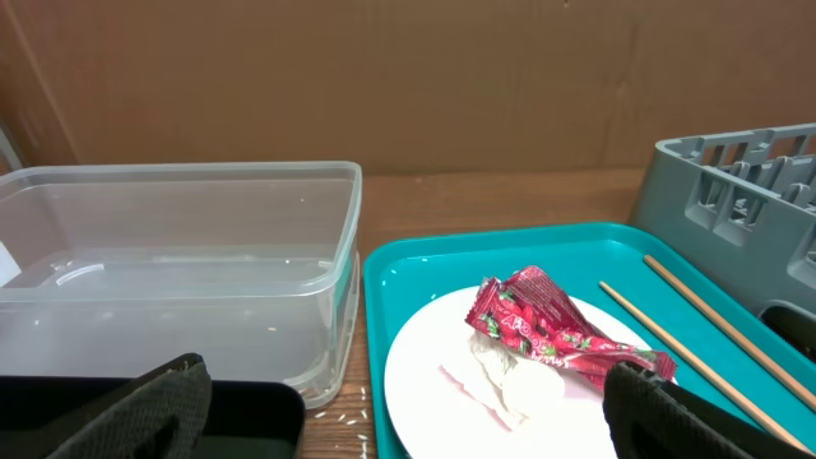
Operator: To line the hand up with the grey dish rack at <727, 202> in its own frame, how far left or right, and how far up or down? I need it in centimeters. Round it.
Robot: The alignment correction needed for the grey dish rack at <727, 202> in the tool frame is 27 centimeters to the right and 6 centimeters down.
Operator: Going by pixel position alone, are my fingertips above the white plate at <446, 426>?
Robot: Yes.
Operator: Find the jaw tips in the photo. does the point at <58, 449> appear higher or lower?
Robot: In the photo, the point at <58, 449> appears lower than the jaw tips.
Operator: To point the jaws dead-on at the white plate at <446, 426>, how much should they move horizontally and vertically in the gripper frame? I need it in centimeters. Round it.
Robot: To center the white plate at <446, 426> on the tool axis, the gripper moves 2 centimeters to the right and 15 centimeters down.
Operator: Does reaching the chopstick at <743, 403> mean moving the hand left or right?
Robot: Right for the chopstick at <743, 403>.
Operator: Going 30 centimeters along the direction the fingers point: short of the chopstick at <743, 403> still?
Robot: no
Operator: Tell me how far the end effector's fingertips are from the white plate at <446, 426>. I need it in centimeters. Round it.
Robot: roughly 19 centimeters
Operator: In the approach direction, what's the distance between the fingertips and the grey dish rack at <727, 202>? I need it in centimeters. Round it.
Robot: About 26 centimeters.
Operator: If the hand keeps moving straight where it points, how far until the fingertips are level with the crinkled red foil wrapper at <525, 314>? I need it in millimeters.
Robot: Looks like 138 millimeters.
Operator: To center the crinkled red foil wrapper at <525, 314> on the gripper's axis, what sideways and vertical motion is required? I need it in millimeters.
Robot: It's 73 millimeters to the right and 88 millimeters down in the gripper's frame.
